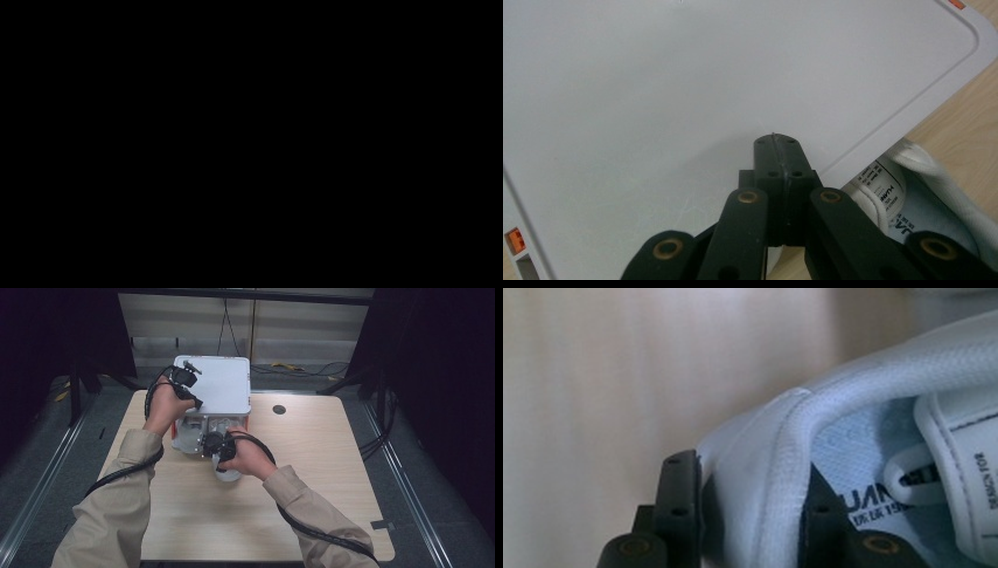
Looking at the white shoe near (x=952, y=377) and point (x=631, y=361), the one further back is point (x=631, y=361).
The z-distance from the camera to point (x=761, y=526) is 3.1 inches.
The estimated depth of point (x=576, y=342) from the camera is 6.8 inches.
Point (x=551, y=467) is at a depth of 6.7 inches.
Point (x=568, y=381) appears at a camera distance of 6.8 inches.
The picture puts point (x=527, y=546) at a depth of 6.6 inches.
